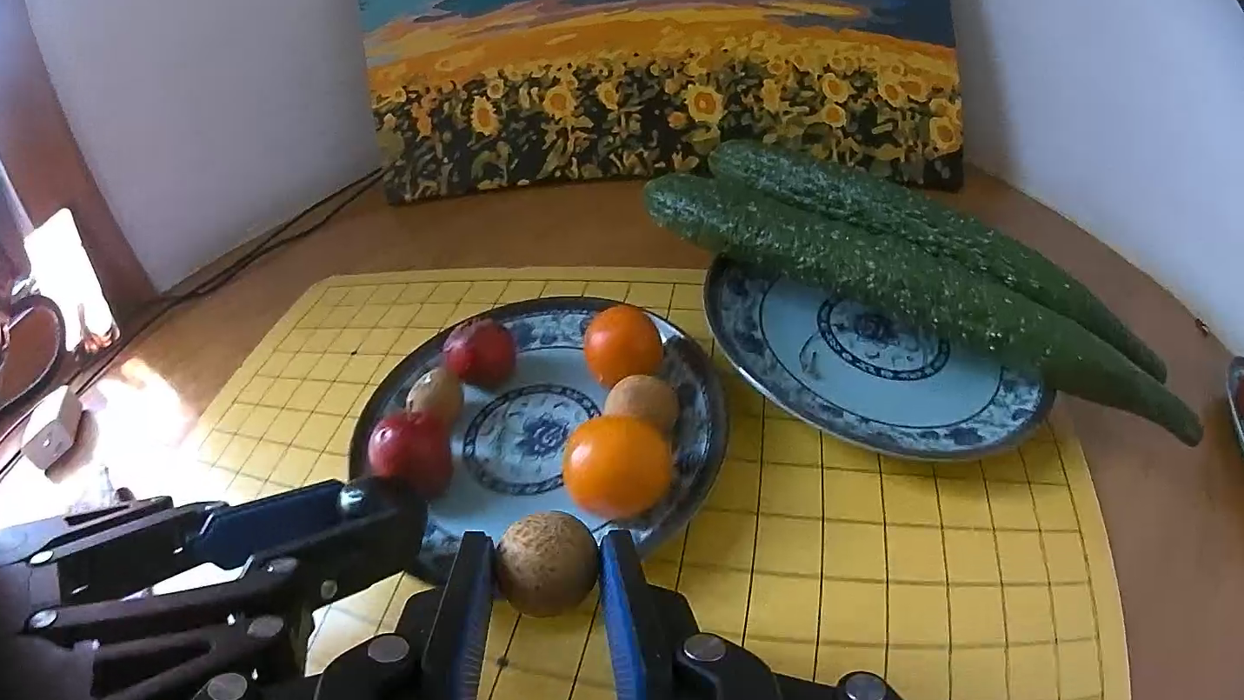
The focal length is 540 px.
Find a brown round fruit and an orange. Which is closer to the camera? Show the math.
Brown round fruit: pixel (546, 553), depth ~ 11.1 cm
Orange: pixel (618, 463), depth ~ 15.9 cm
Depths: 11.1 < 15.9
Closer: brown round fruit
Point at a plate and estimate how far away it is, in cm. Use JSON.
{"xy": [512, 431], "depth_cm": 21.4}
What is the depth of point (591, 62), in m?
0.341
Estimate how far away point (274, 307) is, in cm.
35.7
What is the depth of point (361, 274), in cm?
35.8
